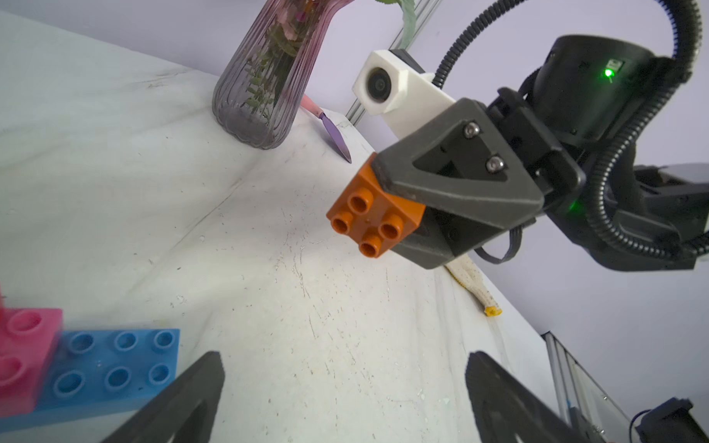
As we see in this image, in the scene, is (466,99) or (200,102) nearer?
(466,99)

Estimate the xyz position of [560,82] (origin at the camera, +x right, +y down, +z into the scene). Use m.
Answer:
(0.120, -0.076, 0.154)

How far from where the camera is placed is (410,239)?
15.0 cm

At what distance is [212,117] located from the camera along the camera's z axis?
0.331 m

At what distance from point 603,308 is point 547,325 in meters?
0.111

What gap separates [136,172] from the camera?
21.4 centimetres

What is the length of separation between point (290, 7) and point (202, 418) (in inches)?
13.04

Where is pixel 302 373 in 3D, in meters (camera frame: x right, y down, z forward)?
(-0.040, 0.108, 0.197)

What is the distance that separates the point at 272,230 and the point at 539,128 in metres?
0.233

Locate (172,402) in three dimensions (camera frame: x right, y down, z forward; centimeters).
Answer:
(-4.9, 4.5, 6.8)

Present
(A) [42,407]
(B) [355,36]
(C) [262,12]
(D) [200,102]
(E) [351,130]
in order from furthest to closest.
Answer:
(E) [351,130], (B) [355,36], (D) [200,102], (C) [262,12], (A) [42,407]

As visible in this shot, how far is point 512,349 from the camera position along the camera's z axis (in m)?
0.445

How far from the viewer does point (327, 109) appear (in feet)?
2.186

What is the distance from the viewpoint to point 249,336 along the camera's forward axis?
19.0 centimetres

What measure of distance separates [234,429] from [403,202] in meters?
0.157

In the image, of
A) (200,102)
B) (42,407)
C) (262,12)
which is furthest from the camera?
(200,102)

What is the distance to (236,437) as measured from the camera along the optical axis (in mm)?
149

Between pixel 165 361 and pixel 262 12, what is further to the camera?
pixel 262 12

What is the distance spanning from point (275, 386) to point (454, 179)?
0.559 ft

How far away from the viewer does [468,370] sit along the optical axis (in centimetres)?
9.8

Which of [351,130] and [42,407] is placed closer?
[42,407]

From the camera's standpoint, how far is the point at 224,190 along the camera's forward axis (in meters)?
0.265

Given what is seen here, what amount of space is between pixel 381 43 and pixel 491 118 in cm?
63.4
